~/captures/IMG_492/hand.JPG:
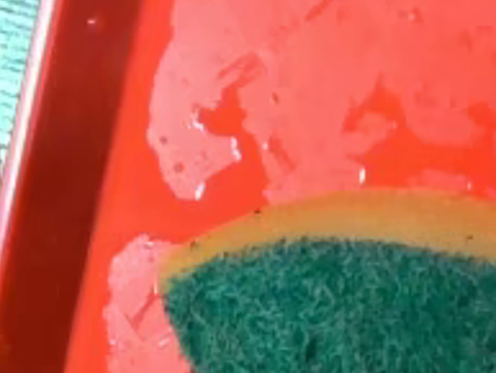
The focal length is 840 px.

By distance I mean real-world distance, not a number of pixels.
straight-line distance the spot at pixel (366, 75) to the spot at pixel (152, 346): 69 millimeters
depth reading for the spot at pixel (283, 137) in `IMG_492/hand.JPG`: 170 millimeters
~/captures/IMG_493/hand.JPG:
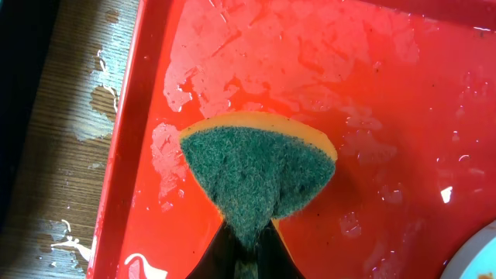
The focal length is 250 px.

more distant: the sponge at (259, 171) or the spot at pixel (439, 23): the spot at pixel (439, 23)
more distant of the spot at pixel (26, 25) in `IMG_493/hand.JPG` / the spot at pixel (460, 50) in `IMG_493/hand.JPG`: the spot at pixel (460, 50) in `IMG_493/hand.JPG`
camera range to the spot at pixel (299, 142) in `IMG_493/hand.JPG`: 81 millimeters
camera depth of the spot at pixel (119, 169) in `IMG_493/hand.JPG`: 156 millimeters
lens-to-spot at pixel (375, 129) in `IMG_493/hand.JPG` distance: 170 millimeters
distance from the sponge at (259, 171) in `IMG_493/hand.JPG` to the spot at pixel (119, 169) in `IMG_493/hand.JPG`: 115 millimeters
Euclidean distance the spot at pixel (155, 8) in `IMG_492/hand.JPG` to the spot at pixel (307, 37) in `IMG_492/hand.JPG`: 31 millimeters
